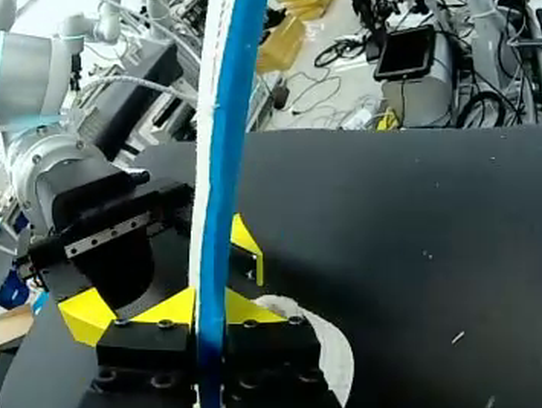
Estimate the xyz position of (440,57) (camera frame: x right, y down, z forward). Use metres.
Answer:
(0.559, -0.435, 0.846)

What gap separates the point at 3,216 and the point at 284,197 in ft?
14.224

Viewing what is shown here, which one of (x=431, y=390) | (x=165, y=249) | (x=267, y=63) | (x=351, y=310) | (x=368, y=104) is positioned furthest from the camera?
(x=267, y=63)

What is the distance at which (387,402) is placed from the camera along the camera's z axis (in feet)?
0.478

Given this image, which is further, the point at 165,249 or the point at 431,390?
the point at 165,249

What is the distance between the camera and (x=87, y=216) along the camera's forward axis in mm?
174

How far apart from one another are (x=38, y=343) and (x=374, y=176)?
1.948 ft

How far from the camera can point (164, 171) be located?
476 millimetres

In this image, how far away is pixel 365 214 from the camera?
8.92 inches

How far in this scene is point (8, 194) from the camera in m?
3.296

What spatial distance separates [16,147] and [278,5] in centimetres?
267.4

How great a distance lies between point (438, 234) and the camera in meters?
0.184

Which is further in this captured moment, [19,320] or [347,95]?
[347,95]

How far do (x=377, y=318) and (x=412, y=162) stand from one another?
113 mm

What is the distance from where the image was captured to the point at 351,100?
1.538 m

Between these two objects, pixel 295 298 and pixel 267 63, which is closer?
pixel 295 298

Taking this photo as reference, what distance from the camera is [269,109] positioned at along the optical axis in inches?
74.92

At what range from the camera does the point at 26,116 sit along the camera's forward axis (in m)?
0.248

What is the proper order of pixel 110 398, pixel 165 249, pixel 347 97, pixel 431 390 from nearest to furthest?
pixel 110 398 → pixel 431 390 → pixel 165 249 → pixel 347 97

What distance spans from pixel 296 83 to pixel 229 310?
1.999 metres

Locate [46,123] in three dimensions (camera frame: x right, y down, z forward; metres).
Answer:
(-0.229, -0.081, 0.266)

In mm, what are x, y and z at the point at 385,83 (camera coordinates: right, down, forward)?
(373, -364, 923)

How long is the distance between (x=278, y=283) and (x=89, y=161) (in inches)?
7.04
